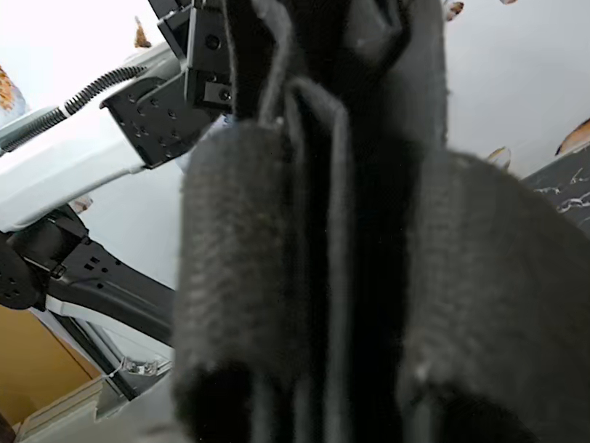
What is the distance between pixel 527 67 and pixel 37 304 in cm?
76.3

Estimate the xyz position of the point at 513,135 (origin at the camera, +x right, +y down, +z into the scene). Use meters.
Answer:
(0.386, -0.139, 0.828)

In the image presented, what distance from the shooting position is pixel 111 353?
0.856m

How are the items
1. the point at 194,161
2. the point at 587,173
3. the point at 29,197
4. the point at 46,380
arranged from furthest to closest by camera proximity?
the point at 46,380 → the point at 587,173 → the point at 29,197 → the point at 194,161

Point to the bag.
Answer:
[338,282]

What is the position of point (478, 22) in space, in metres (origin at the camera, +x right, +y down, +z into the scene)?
(0.290, -0.290, 0.748)

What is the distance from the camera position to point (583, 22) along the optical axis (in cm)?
76.5

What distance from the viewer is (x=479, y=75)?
779 mm

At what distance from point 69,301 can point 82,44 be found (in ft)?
1.239

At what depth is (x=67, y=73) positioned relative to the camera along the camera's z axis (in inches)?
27.95

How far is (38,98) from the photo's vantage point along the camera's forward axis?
2.355ft

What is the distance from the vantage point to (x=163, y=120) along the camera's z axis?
13.48 inches

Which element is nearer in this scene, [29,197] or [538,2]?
[29,197]

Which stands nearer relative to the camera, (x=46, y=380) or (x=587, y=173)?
(x=587, y=173)

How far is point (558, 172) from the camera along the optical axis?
77.4 centimetres

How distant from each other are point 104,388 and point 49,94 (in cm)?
47.3

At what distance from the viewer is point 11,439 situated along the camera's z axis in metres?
0.891

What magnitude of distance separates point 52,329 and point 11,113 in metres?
0.344
